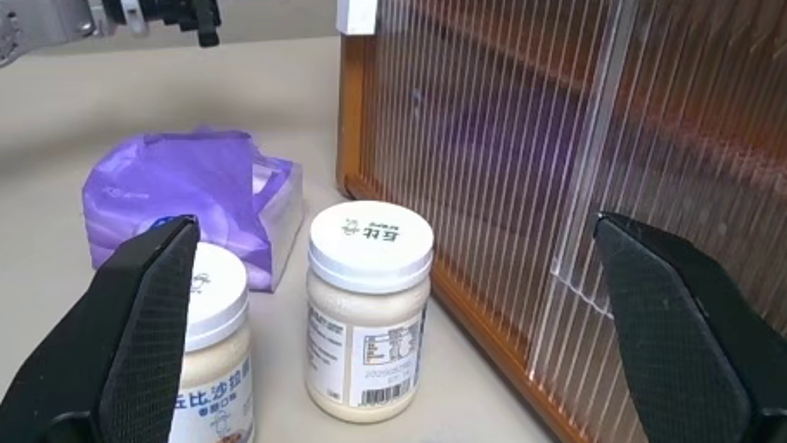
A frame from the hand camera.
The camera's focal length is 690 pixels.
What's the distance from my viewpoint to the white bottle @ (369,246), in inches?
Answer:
11.6 inches.
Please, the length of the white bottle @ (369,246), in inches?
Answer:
4.0 inches.
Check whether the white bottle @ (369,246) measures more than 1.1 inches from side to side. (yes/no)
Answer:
Yes.
